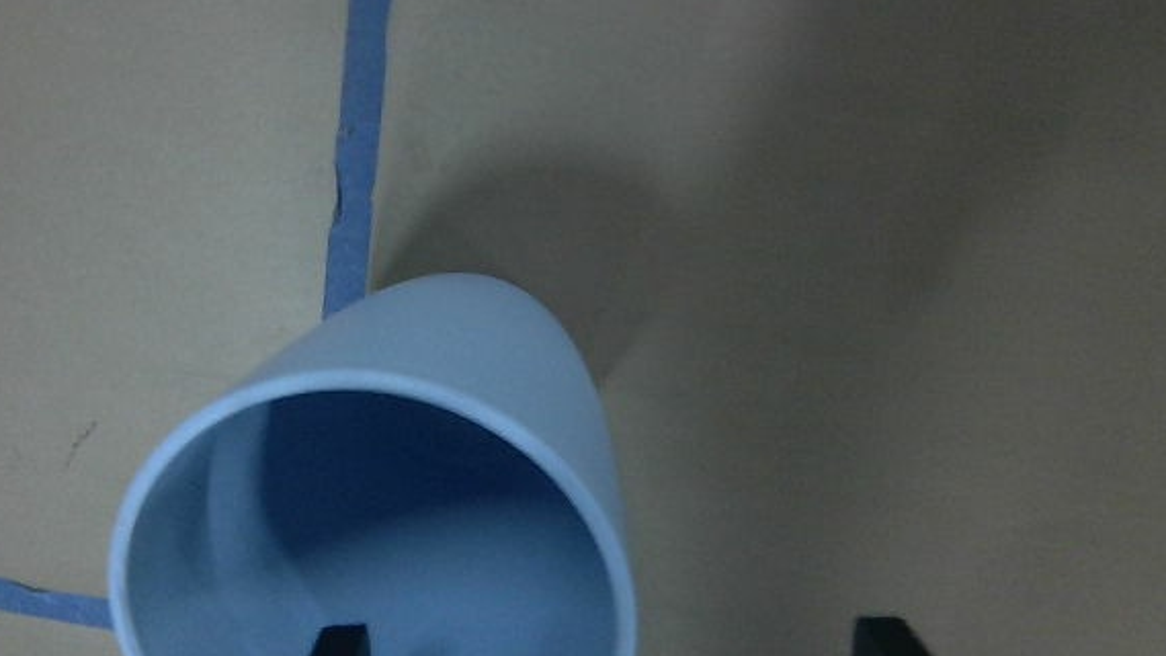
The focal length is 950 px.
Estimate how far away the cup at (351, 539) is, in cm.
14.2
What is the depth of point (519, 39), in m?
0.216
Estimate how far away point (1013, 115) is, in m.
0.213
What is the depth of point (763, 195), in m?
0.222
